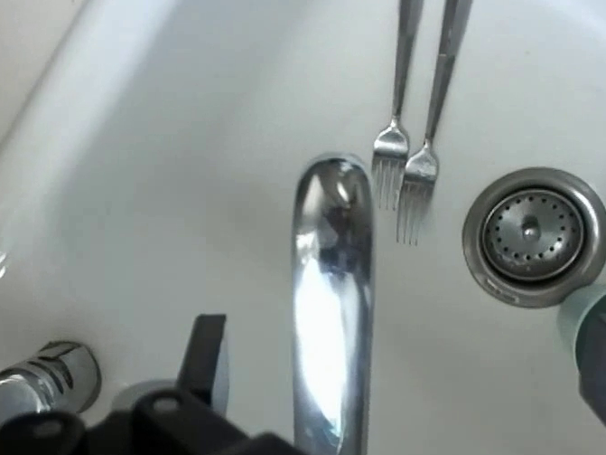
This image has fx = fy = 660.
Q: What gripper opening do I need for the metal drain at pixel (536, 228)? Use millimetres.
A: roughly 116 millimetres
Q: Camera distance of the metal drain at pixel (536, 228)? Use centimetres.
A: Its depth is about 55.1 centimetres.
